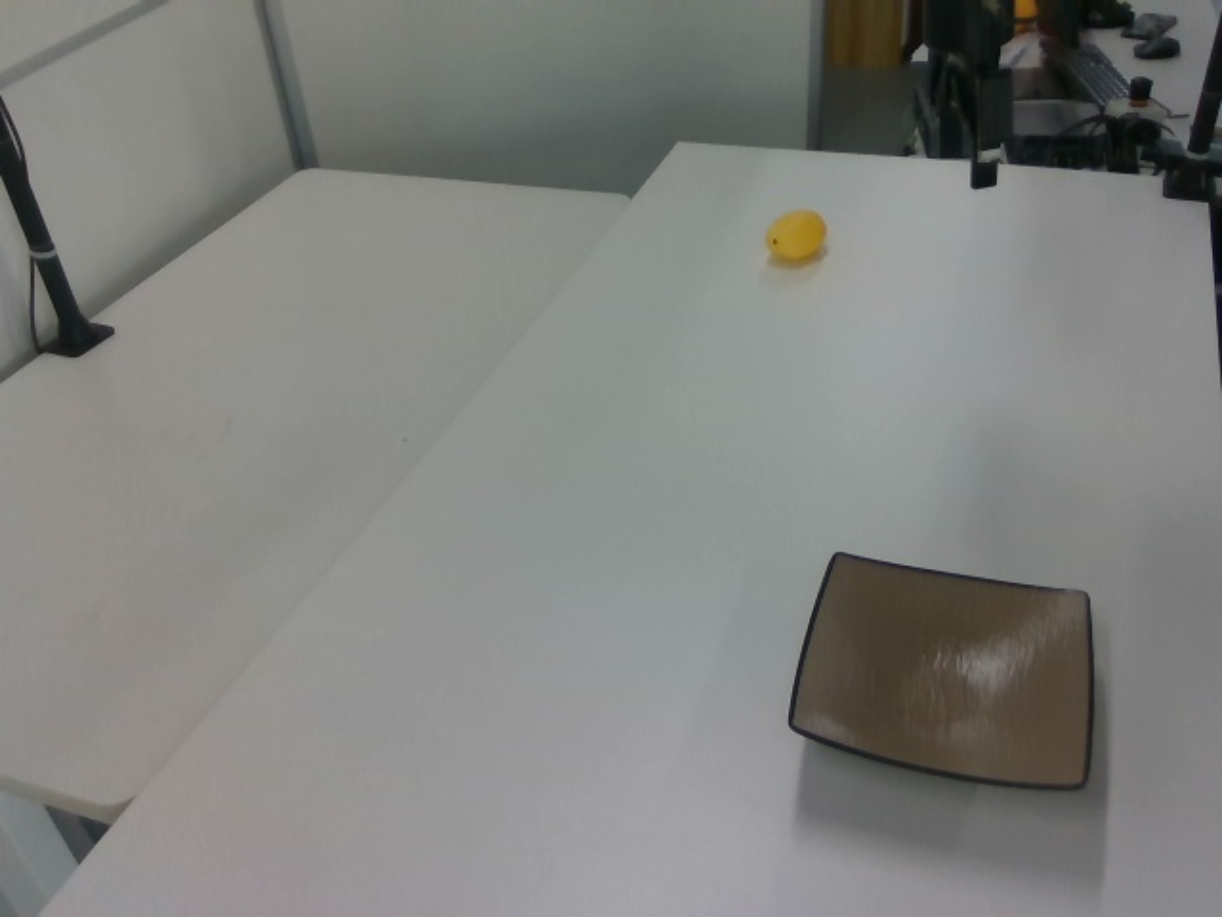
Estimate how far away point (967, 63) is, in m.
0.99
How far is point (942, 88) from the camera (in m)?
1.05
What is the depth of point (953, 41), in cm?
97.7
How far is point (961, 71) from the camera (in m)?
1.01
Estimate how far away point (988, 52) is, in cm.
97.6
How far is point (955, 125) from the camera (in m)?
1.09
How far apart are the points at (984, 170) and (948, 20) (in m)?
0.13
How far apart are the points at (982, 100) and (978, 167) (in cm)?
6.7
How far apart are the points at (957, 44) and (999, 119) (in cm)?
7.3
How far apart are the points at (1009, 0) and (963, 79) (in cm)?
7.0
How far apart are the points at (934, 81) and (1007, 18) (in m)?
0.12
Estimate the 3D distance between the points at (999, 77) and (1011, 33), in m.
0.05
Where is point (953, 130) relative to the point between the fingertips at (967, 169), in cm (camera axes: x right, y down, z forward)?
-0.5, -4.2, 2.5
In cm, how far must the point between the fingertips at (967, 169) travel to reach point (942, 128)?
5.2
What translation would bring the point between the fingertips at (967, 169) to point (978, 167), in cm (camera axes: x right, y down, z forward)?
-0.6, 1.1, -5.2
